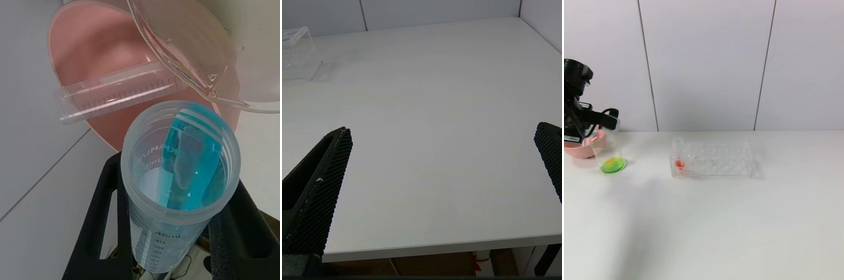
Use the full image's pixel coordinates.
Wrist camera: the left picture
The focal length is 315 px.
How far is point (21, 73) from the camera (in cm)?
30.4
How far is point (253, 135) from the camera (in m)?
0.284
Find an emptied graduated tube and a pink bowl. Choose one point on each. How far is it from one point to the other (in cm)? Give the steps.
Emptied graduated tube: at (118, 94), depth: about 24.7 cm
Pink bowl: at (85, 48), depth: about 24.9 cm
Gap in the image plane: about 4.6 cm
Depth gap = 24.9 - 24.7 = 0.2 cm
Distance = sqrt(gap in the image plane^2 + depth gap^2) = sqrt(4.6^2 + 0.2^2) = 4.6 cm
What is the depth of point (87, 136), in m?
0.452
